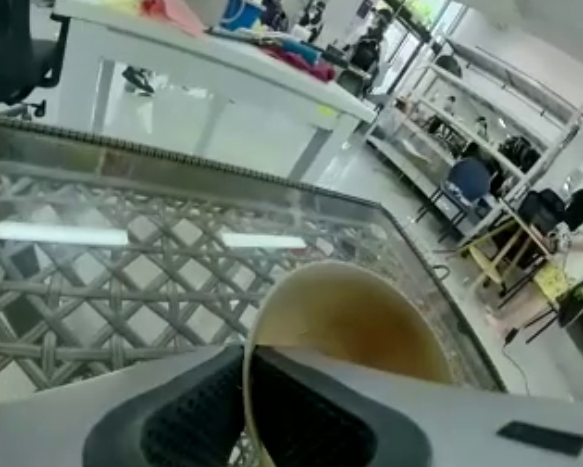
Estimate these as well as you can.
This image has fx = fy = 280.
Is the point at (474, 202) more distant from the camera than 5900 millimetres?
No.
How far into the scene is the point at (111, 288), counting from the camera? Roughly is fine.
166 millimetres.
in the picture how much farther away the point at (298, 173) is than the point at (280, 106)
Roughly is fine.
174 millimetres.
